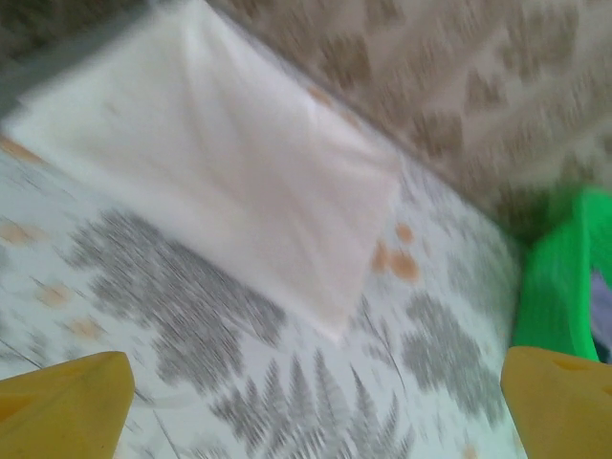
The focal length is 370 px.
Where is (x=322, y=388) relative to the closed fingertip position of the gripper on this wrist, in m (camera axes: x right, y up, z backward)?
(0.008, -0.082, -0.179)

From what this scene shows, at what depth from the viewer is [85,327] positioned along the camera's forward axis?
0.736 ft

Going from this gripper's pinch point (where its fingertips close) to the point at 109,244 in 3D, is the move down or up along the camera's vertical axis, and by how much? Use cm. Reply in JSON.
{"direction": "up", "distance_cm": 2.5}

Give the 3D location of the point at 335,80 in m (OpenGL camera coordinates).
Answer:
(0.032, 0.183, -0.456)

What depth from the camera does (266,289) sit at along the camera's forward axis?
26.4 cm

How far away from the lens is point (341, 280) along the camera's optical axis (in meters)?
0.30

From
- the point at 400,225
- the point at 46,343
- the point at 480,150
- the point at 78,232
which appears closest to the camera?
the point at 46,343

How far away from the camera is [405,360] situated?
315mm

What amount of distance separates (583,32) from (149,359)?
0.44 meters

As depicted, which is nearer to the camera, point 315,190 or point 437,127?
point 315,190

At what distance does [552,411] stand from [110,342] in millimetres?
231

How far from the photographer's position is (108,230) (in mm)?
256

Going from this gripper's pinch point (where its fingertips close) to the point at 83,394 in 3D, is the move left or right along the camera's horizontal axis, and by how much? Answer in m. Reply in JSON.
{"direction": "left", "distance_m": 0.048}

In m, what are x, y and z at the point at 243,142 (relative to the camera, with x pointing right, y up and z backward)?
(-0.056, 0.074, -0.315)

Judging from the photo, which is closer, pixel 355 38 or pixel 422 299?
pixel 422 299

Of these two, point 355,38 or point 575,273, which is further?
point 355,38

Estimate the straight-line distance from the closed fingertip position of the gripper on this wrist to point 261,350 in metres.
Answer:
0.18

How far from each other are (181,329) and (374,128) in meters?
0.33

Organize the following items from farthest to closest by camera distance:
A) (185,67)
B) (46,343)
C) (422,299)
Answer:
(422,299)
(185,67)
(46,343)

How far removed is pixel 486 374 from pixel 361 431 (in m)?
0.15

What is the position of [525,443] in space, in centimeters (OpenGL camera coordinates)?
(5.0, -4.9, -8.5)

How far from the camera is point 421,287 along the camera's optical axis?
1.180 ft

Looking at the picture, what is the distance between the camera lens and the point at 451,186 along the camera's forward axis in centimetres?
46.5

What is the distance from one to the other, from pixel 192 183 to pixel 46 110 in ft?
0.35

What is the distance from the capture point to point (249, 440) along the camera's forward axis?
23.6 cm

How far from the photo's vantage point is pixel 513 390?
0.291 feet

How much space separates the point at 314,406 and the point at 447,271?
0.667 ft
